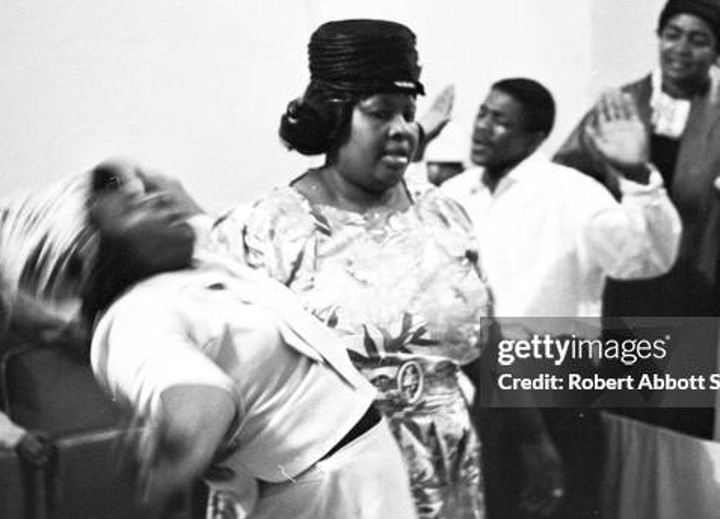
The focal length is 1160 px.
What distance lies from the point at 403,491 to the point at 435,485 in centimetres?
33

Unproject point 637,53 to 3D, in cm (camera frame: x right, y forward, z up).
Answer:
(56, 230, 41)

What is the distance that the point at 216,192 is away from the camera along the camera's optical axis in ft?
6.27

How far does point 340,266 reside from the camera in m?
1.68

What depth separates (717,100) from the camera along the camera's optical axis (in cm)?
221

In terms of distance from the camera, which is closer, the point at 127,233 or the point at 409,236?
the point at 127,233

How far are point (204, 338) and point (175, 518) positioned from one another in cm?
81

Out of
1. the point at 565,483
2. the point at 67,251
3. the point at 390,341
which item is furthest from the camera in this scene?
the point at 565,483

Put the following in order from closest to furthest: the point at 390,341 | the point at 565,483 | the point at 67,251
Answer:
1. the point at 67,251
2. the point at 390,341
3. the point at 565,483

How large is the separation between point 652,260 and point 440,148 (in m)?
0.47

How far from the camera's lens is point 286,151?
1932 mm

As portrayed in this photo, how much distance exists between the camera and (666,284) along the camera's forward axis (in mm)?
2221

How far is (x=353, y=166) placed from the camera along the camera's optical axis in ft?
5.58

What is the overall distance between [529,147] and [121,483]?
1019mm

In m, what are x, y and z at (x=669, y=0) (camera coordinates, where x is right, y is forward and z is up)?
(0.60, 2.23, 0.50)

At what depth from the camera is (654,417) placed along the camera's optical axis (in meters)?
2.27

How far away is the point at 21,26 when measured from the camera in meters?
1.74

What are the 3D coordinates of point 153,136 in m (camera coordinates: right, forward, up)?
(-0.33, 1.86, 0.20)

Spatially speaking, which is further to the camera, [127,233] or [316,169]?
[316,169]

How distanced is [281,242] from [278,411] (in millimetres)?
430

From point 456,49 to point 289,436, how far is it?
1033mm

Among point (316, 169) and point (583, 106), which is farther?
point (583, 106)

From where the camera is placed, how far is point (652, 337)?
221cm
